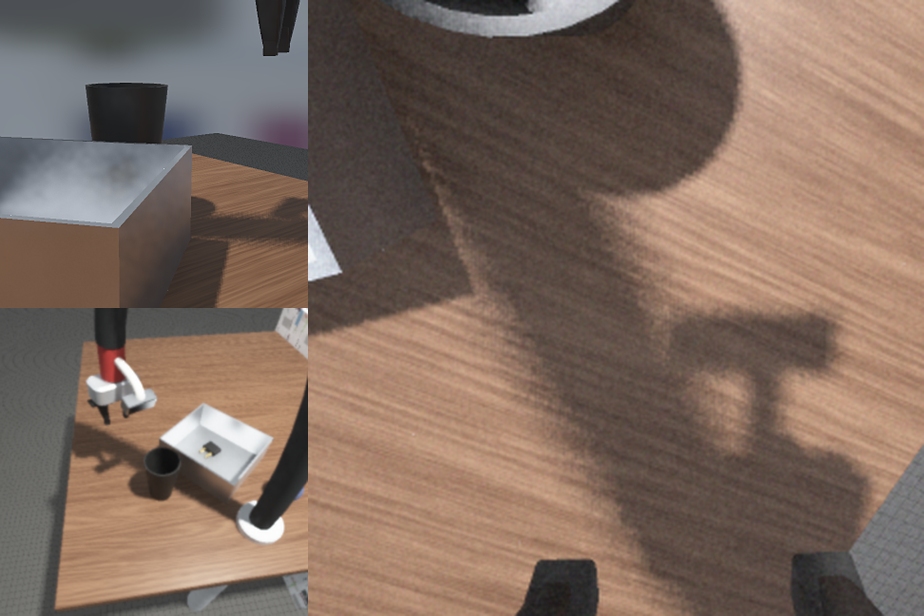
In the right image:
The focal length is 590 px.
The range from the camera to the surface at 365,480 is 265 millimeters.
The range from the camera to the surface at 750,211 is 219 millimeters.
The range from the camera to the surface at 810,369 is 239 millimeters.
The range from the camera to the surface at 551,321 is 237 millimeters.
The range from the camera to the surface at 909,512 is 1336 millimeters.
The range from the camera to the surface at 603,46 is 204 millimeters.
